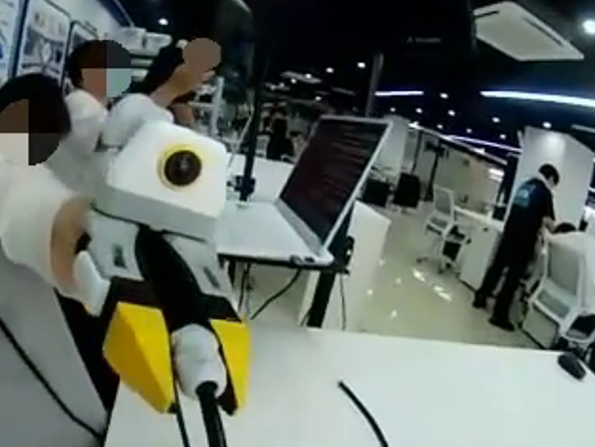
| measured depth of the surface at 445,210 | 4.4 m |
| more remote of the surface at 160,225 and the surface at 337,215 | the surface at 337,215 |
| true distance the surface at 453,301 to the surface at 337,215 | 3.2 m |
